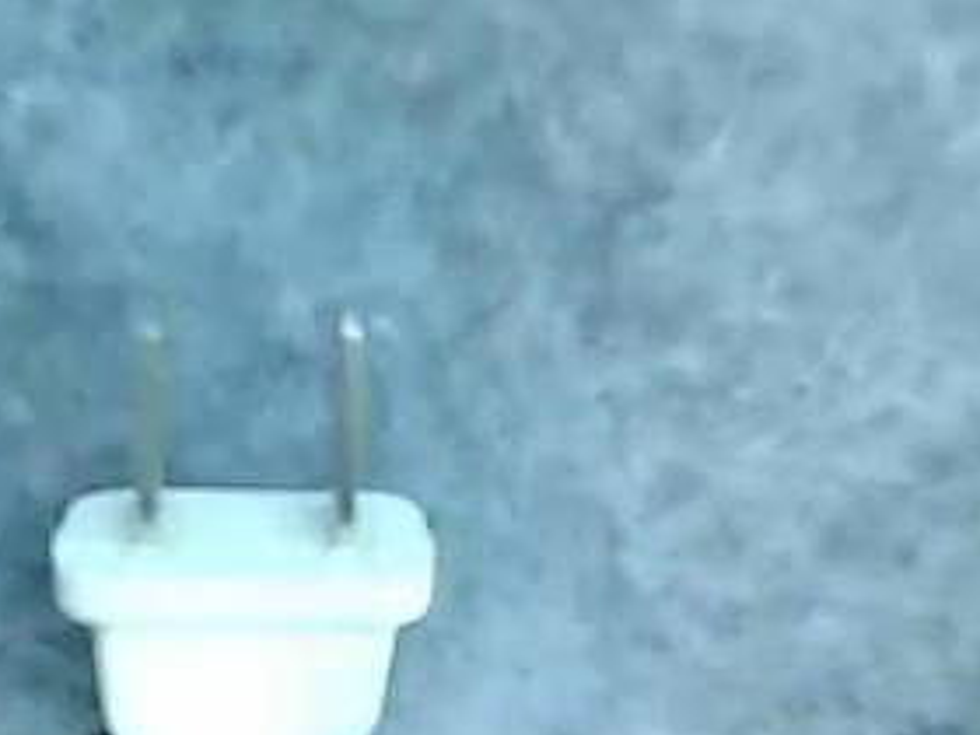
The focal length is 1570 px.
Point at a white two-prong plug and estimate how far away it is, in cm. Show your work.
Pixel: (250, 607)
Edges: (103, 700), (428, 602)
Span in the image = sqrt((428 - 103)^2 + (700 - 602)^2) = 339 px
Real span: about 2.3 cm
Distance from the camera = focal length * real span / span in the image = 1570 * 2.3 / 339 = 10.7 cm
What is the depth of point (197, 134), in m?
0.102
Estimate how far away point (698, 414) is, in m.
0.111
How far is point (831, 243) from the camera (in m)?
0.105
